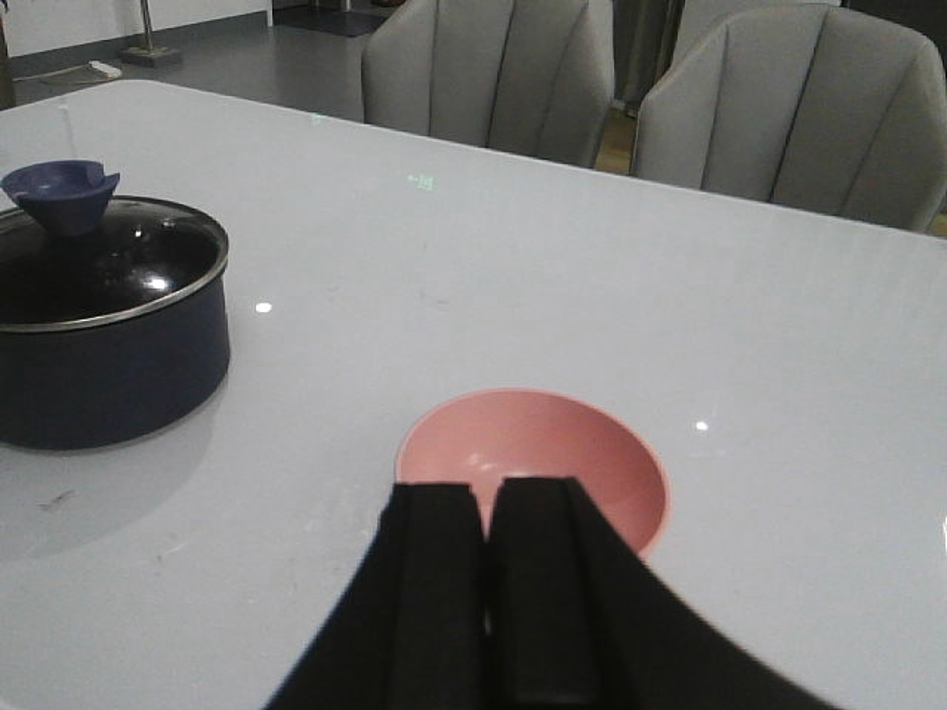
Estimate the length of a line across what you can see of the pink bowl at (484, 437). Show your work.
True size: about 13.1 cm
Edge pixels: (405, 440), (666, 485)
Apparent size = sqrt((666 - 405)^2 + (485 - 440)^2) = 265 px
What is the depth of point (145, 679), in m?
0.313
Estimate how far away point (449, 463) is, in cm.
39.6
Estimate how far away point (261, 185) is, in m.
0.781
